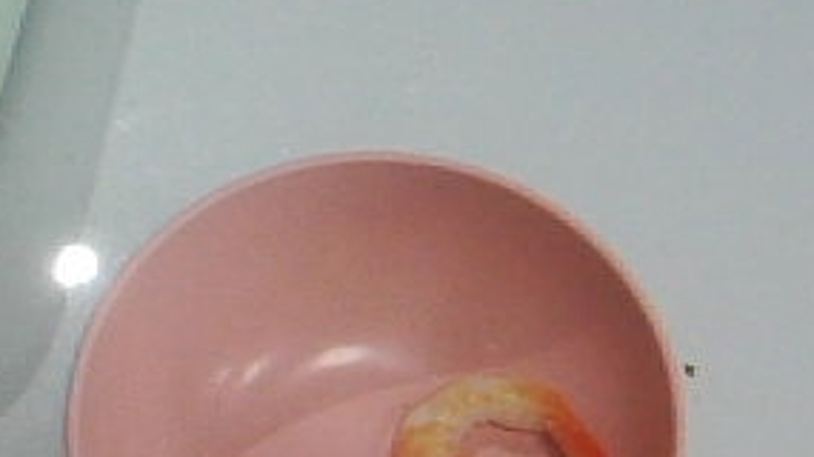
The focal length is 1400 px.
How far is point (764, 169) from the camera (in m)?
0.405
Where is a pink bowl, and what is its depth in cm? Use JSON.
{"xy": [307, 301], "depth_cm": 35.2}
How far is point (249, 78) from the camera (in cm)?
42.6
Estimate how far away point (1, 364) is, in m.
0.382
